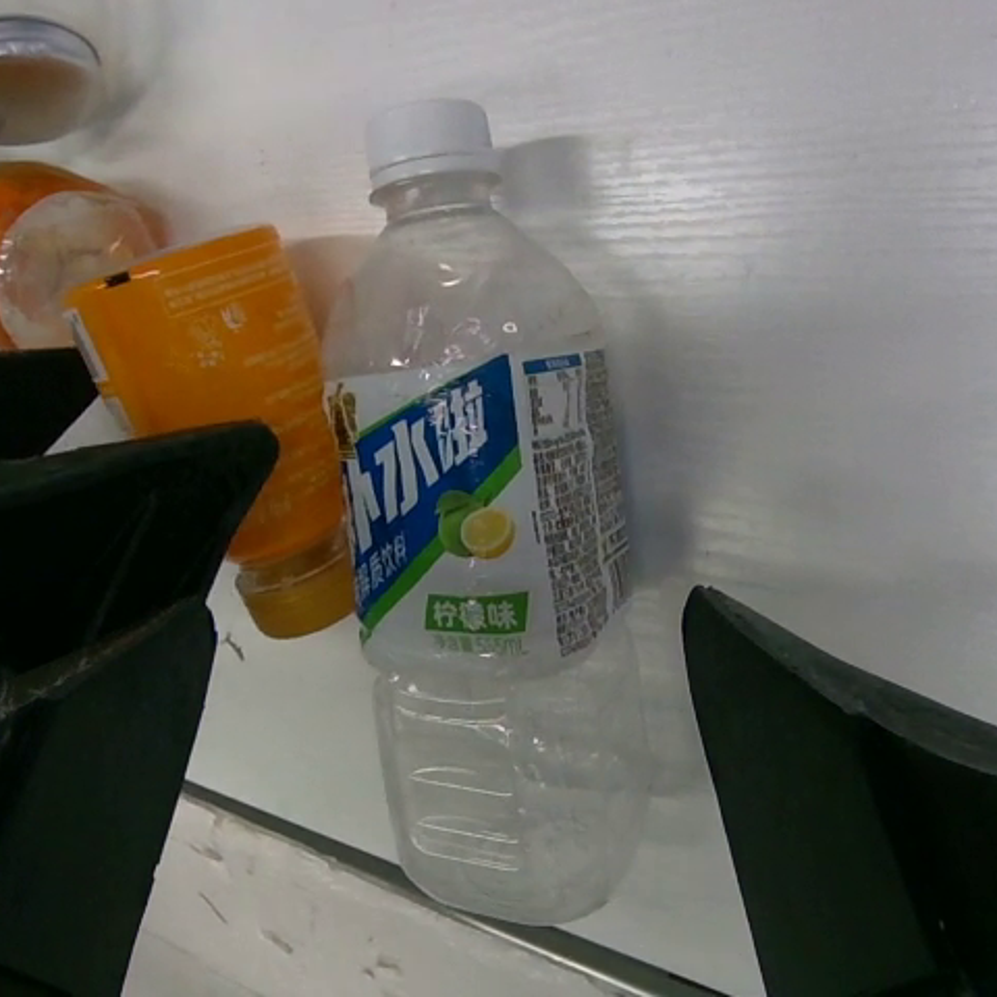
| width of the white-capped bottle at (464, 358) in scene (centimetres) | 6.4 |
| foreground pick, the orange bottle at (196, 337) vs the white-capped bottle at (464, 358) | white-capped bottle |
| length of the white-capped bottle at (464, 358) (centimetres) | 19.2 |
